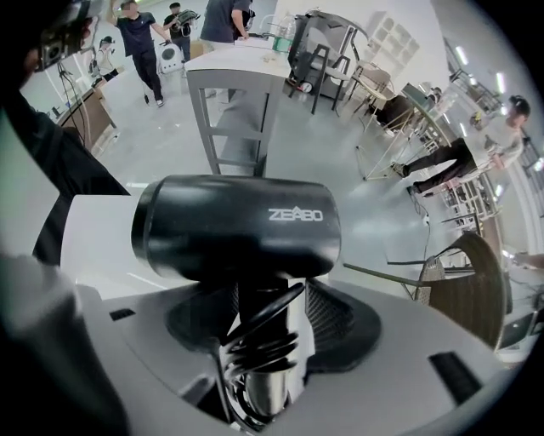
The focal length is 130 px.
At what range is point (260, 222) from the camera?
64 millimetres

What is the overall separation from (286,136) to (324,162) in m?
0.34

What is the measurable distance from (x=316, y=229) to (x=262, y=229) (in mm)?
31

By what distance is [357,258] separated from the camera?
677mm

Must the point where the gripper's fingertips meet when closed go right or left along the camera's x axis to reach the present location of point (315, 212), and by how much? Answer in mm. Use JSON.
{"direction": "right", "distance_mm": 33}

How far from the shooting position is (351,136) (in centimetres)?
108.8

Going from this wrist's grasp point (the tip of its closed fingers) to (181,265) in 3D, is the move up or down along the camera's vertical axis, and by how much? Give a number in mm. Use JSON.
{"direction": "up", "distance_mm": 25}

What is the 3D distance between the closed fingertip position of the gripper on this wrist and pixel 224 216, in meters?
0.07

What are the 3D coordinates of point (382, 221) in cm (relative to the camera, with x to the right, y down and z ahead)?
(86.3, 6.2, 81.8)

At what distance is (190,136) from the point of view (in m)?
1.23

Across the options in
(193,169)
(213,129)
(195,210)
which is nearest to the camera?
(195,210)

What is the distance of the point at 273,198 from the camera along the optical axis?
0.232ft

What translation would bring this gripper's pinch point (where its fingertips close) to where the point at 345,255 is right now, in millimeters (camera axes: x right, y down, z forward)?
(431, 186, 560)

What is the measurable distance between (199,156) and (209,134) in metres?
0.74

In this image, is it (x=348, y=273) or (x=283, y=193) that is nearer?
(x=283, y=193)

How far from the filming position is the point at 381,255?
2.377 ft

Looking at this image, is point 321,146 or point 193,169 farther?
point 193,169

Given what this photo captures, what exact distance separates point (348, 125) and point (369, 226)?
1.19m

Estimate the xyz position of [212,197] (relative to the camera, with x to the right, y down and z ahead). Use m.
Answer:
(-0.032, -0.009, 0.063)

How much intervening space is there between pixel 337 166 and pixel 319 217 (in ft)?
3.23

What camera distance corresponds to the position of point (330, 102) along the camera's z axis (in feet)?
4.22

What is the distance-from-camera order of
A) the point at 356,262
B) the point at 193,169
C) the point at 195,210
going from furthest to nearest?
the point at 193,169, the point at 356,262, the point at 195,210

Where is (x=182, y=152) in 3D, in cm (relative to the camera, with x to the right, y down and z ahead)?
(-99.2, -67.1, 115.8)

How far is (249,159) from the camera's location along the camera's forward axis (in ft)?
2.84

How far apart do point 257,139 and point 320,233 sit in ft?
2.37

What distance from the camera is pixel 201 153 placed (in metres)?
1.20
